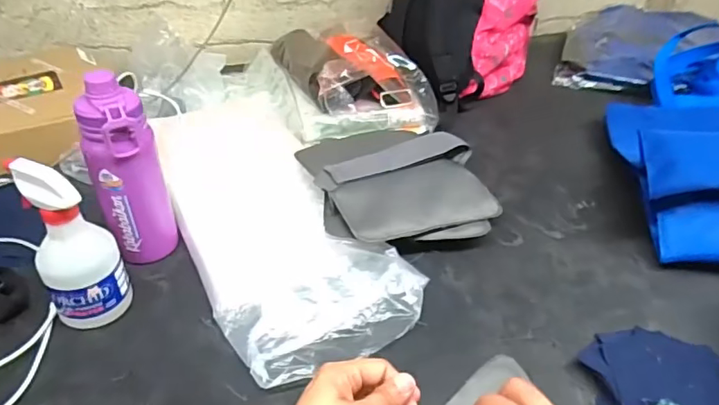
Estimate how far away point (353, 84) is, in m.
0.929
